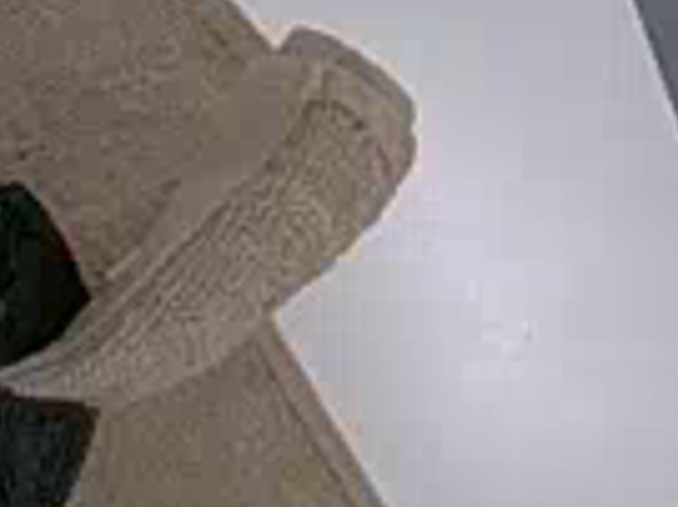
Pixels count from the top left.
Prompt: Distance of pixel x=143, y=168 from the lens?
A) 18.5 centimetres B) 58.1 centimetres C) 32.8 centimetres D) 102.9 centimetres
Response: C)

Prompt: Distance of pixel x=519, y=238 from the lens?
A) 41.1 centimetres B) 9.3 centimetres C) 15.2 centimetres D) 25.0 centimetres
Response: A)

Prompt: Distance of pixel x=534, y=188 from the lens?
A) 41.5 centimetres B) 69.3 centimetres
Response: A)

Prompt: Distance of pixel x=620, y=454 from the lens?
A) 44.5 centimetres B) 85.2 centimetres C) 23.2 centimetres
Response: A)

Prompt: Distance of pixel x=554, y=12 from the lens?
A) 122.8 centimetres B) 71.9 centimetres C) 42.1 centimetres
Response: C)

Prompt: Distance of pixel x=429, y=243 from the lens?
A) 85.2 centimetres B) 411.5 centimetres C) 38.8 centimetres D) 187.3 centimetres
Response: C)

